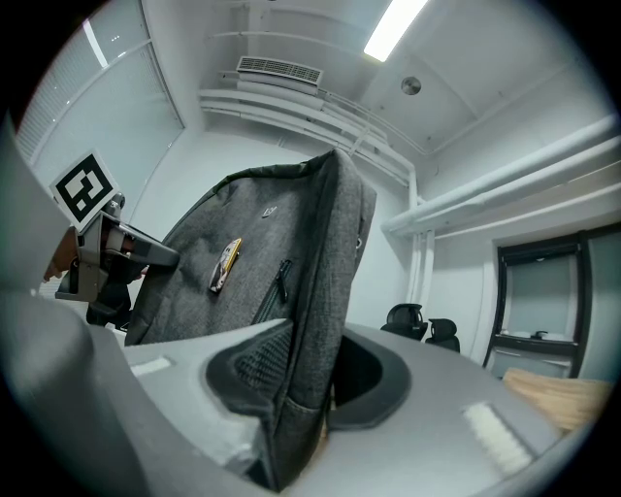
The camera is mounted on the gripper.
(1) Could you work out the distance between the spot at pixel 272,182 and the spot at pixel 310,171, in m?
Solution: roughly 0.064 metres
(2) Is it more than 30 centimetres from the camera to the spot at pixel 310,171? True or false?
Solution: false
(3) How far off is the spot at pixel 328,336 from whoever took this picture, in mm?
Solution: roughly 82 millimetres
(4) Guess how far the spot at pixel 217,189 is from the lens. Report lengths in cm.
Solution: roughly 22.2 centimetres
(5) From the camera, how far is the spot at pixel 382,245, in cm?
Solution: roughly 180.0 centimetres
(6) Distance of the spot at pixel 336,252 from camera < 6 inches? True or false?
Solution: true
